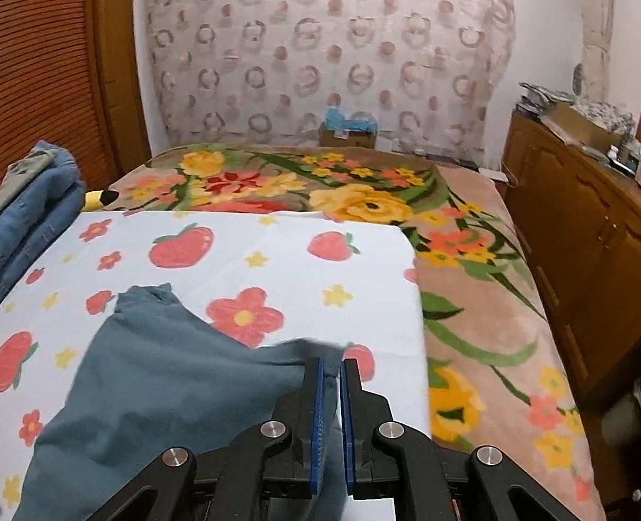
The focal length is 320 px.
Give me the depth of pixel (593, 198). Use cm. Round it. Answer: 100 cm
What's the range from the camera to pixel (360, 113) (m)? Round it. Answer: 1.82 m
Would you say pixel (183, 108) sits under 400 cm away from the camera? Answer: yep
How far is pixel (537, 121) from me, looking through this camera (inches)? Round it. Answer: 57 in
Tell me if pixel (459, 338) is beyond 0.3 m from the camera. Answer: yep
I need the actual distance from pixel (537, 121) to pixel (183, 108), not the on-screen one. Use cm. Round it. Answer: 217 cm
